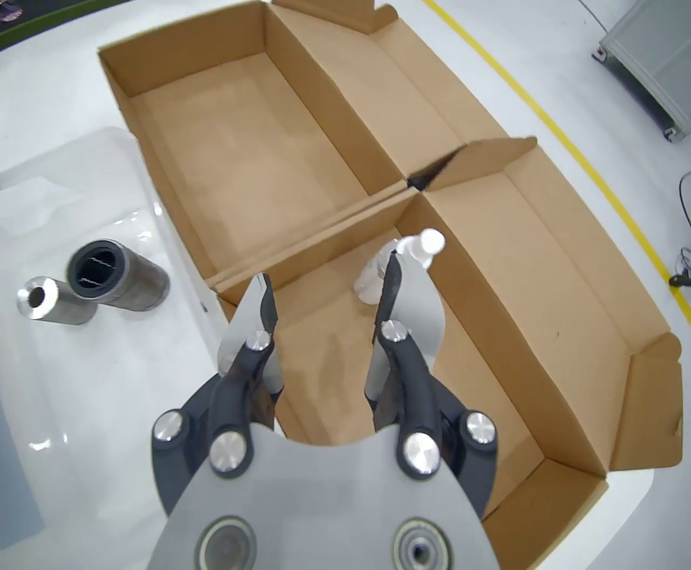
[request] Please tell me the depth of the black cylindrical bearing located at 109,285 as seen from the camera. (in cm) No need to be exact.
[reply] 20
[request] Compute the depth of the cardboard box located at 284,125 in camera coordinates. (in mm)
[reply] 337
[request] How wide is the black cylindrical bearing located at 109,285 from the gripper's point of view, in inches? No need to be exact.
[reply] 2
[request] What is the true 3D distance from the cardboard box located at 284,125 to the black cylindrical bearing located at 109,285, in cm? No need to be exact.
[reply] 27
